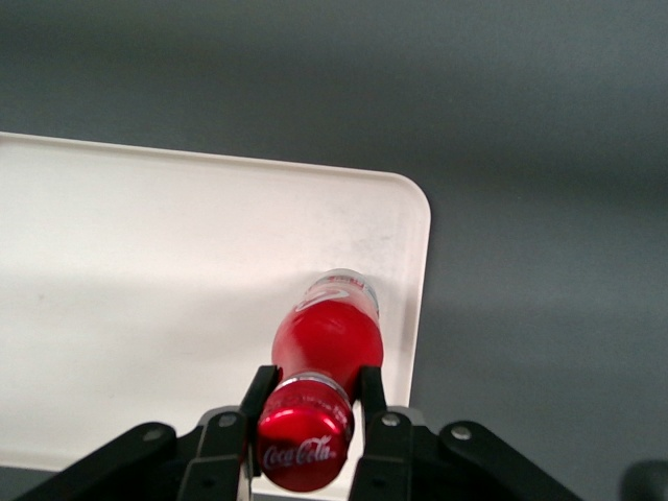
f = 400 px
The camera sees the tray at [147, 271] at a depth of 32.5 cm.
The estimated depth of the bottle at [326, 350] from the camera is 15.4 cm.
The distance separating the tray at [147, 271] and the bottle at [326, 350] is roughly 22.9 cm.
